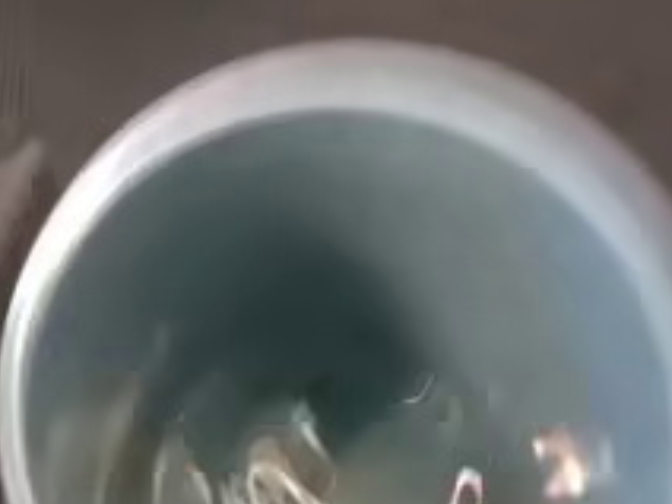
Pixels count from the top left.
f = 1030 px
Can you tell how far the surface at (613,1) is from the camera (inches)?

9.4 inches.

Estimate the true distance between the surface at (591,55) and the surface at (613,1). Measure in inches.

0.6 inches.

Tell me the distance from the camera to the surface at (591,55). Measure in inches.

9.1 inches.

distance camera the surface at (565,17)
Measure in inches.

9.3 inches.

